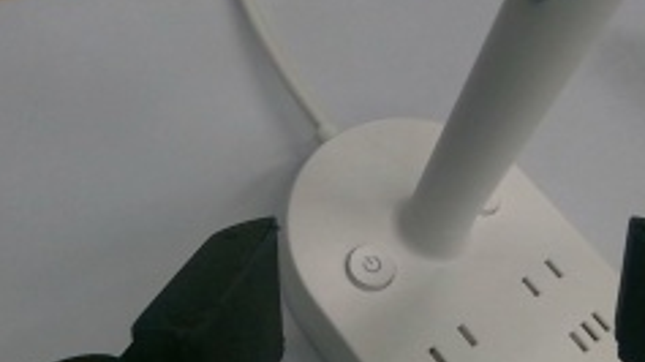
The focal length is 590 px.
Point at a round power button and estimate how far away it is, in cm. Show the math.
Pixel: (371, 268)
Opposite edges: (353, 251), (387, 285)
Apparent size = √((387 - 353)² + (285 - 251)²) = 48 px
True size ≈ 1.6 cm
Distance from the camera = focal length × true size / apparent size = 590 × 1.6 / 48 = 19.7 cm
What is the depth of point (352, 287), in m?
0.19
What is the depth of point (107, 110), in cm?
23.6
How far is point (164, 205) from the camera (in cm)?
22.1
